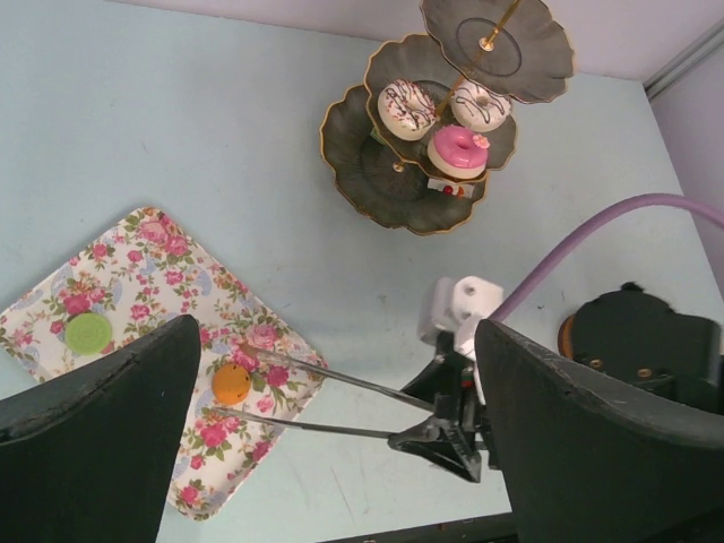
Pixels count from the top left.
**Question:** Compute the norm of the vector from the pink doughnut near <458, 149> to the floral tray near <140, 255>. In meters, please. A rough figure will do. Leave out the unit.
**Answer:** 0.38

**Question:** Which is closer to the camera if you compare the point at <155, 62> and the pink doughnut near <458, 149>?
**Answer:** pink doughnut near <458, 149>

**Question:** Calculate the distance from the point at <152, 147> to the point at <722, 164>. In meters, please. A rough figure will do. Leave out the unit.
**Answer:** 0.93

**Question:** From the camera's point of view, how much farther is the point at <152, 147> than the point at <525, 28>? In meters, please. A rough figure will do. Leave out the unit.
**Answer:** 0.08

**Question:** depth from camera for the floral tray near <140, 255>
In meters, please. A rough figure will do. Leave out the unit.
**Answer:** 0.55

